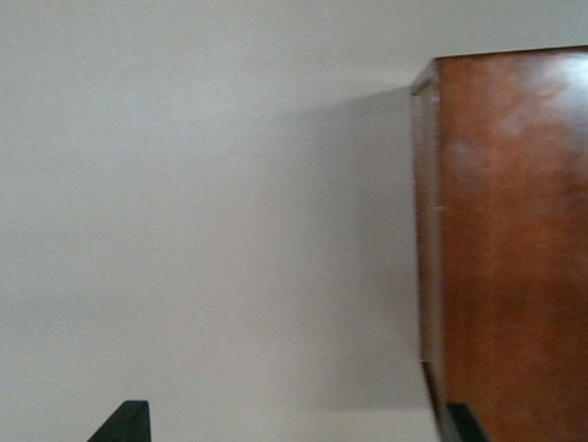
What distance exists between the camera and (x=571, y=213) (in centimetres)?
36.7

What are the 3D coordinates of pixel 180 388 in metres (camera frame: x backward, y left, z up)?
(-0.673, 0.153, -0.226)

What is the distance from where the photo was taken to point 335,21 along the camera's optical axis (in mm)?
569

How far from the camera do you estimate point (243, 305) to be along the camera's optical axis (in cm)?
64.1

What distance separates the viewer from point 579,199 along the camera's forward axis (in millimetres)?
364

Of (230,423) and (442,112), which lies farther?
(230,423)

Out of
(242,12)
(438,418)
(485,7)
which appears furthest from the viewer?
(242,12)

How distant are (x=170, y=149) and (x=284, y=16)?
20.7cm

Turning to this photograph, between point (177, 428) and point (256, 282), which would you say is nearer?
point (256, 282)

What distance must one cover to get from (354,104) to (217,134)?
168mm

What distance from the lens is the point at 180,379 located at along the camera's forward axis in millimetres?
671

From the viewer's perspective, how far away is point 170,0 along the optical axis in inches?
23.33

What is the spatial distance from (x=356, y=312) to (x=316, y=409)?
5.74 inches

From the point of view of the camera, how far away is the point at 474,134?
0.369 metres

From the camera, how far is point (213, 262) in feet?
2.089

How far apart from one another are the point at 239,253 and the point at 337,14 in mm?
304

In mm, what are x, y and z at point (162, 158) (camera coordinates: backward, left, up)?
(-624, 160, 76)

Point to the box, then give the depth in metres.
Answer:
(582, 247), 0.369 metres
